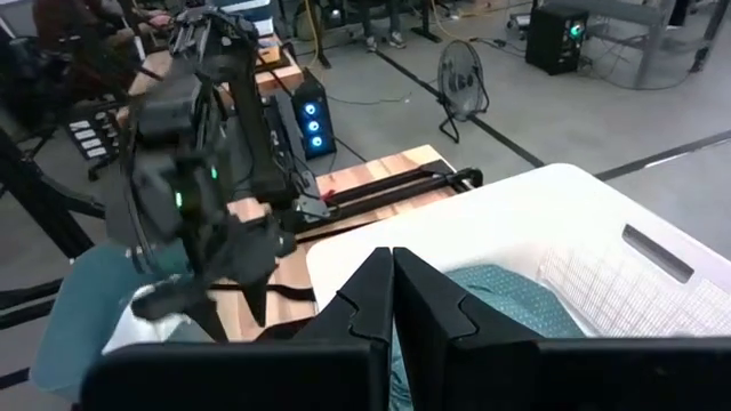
**Depth estimate for the surface at <446, 96>, please. Answer in meters. Answer in JSON.**
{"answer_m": 2.54}

**Which of the surface at <607, 69> and the surface at <398, 69> is at the greater distance from the camera? Answer in JSON.**
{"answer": "surface at <398, 69>"}

**Need depth of the surface at <462, 114> from the camera. Answer in meters. Answer in JSON.**
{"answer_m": 2.59}

